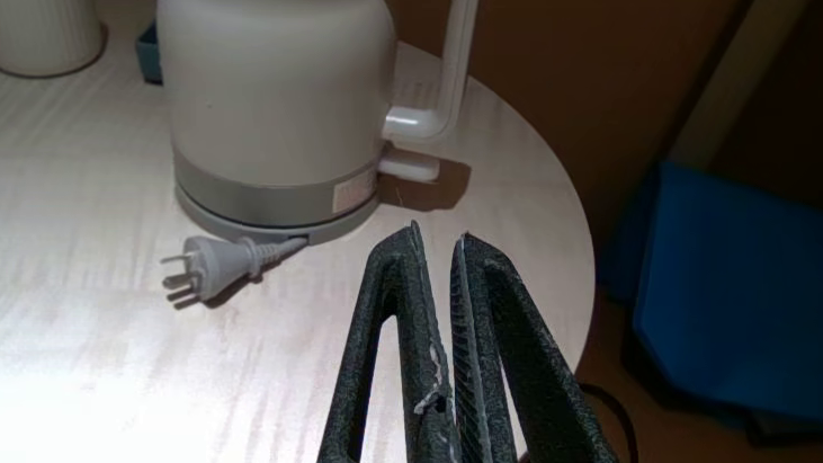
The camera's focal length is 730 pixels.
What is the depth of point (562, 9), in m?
0.72
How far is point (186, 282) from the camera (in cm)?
40.9
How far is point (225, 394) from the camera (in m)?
0.38
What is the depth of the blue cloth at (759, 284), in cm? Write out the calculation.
Actual size ≈ 22.4 cm
Endpoints: (722, 403), (786, 202)
Apparent size = √((786 − 722)² + (403 − 202)²) = 211 px
Distance = focal length × actual size ÷ apparent size = 730 × 22.4 ÷ 211 = 77.5 cm
